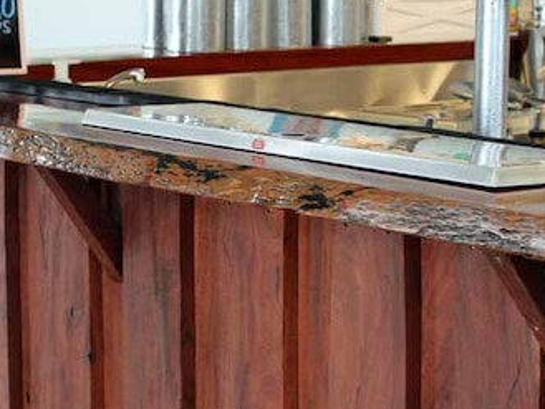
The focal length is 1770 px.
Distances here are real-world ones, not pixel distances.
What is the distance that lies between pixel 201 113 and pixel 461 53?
8.44ft

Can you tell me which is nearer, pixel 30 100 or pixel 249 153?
pixel 249 153

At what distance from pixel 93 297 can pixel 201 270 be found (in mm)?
315

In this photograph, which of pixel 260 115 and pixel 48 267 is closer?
pixel 260 115

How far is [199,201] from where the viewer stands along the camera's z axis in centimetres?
265

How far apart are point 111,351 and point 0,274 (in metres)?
0.33

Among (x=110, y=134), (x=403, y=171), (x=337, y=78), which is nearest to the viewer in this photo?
(x=403, y=171)

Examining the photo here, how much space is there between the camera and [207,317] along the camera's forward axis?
2.66 m

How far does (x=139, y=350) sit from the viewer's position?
2.81 metres

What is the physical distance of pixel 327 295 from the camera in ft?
8.07

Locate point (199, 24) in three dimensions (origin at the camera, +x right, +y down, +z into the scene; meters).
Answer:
(-0.19, -0.47, 4.59)

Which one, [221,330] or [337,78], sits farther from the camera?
[337,78]

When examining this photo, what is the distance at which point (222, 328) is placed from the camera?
2.63 metres

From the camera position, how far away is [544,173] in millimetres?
2031

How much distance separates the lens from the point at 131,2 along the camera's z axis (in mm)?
5721

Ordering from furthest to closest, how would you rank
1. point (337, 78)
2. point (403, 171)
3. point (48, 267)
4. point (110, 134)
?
point (337, 78) → point (48, 267) → point (110, 134) → point (403, 171)

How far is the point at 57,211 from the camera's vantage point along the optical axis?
117 inches

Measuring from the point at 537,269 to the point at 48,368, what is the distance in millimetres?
1242

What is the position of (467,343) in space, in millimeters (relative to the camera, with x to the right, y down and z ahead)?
(250, 178, 2264)

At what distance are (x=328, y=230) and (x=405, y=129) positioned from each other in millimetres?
173

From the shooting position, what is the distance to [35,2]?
5554 mm

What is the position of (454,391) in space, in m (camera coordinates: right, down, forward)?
(0.24, 0.24, 2.29)

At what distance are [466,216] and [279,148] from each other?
475mm
